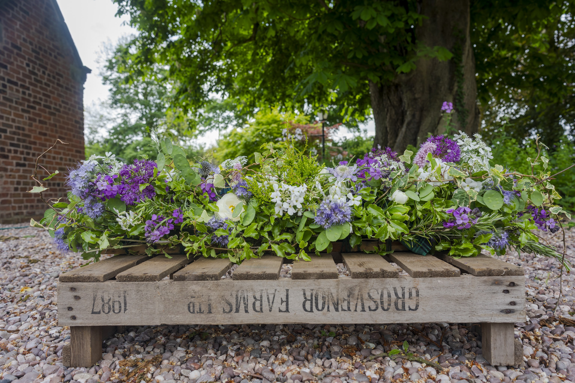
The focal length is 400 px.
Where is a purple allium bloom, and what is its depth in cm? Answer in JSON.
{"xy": [437, 150], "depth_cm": 106.9}
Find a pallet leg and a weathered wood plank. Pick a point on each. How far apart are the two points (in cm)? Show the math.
Pallet leg: pixel (498, 343), depth ≈ 86.3 cm
Weathered wood plank: pixel (295, 302), depth ≈ 85.4 cm
Difference across the image ≈ 44.6 cm
Depth difference = 86.3 - 85.4 = 0.9 cm
Total distance = √(difference across the image² + depth difference²) = √(44.6² + 0.9²) = 44.6 cm
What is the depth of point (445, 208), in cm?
96.6
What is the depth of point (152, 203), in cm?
99.6
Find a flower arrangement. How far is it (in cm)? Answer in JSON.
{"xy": [304, 204], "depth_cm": 95.7}
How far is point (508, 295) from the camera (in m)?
0.823
